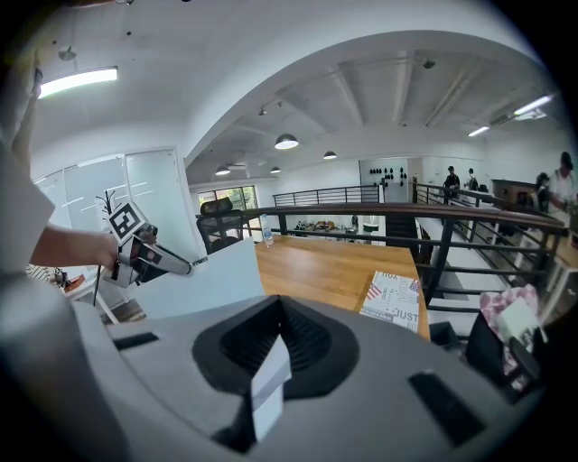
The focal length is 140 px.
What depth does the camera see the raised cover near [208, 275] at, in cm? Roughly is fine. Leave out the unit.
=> 27
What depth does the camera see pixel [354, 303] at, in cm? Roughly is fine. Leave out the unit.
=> 40
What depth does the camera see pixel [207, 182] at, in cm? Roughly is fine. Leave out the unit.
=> 482
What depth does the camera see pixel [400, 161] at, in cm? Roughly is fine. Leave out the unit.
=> 487
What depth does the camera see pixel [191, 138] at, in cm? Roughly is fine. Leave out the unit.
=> 178
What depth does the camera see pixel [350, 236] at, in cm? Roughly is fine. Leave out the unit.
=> 94
